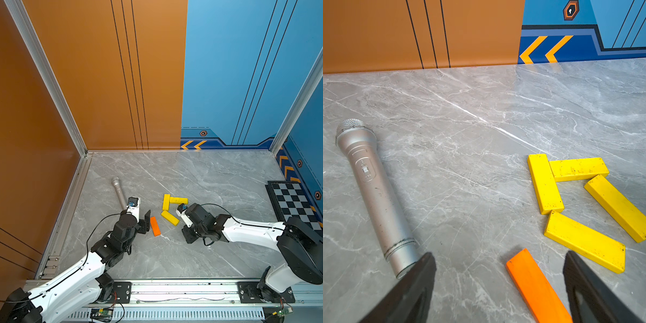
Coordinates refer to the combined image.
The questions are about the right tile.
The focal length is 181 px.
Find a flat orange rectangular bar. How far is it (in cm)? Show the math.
Position in the image: (538, 288)
Edge pixels: (524, 301), (550, 284)
Apparent span = √((550 − 524)² + (301 − 284)²) = 31 px
True span ≈ 3.1 cm
Depth = focal length × true span ÷ apparent span = 181 × 3.1 ÷ 31 = 18.1 cm
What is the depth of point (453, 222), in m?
0.24
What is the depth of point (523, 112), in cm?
38.4
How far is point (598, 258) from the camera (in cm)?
21.1
